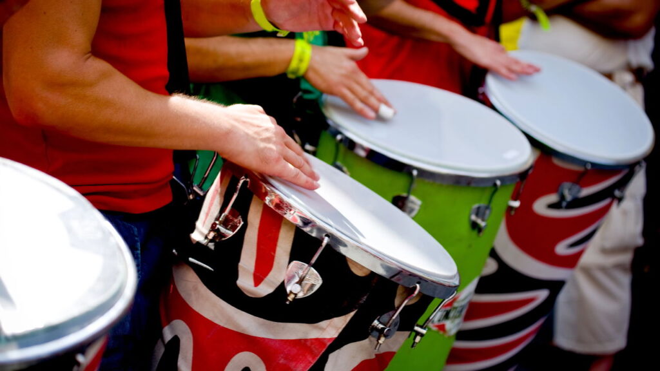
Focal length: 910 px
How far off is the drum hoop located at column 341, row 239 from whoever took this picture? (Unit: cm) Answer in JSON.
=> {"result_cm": 116.2}
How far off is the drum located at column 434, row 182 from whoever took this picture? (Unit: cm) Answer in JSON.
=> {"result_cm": 151.1}
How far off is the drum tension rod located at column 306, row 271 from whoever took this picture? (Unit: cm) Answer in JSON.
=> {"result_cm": 119.4}
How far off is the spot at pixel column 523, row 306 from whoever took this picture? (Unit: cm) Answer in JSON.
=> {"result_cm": 204.3}
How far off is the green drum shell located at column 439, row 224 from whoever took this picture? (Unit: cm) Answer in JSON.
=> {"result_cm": 154.7}
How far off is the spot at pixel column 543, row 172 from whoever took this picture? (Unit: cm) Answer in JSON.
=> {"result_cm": 180.5}
